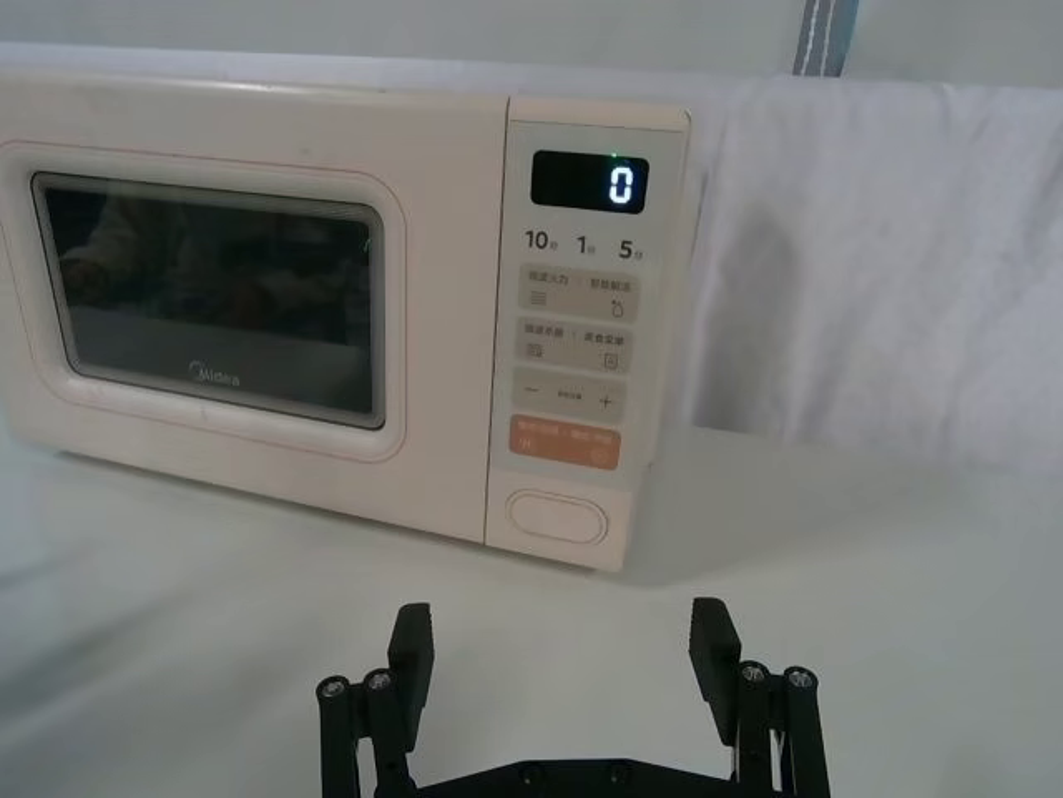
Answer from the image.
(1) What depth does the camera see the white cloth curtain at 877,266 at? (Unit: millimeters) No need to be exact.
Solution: The camera is 584 mm from the white cloth curtain at 877,266.
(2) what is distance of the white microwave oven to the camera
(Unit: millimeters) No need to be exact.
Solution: Roughly 334 mm.
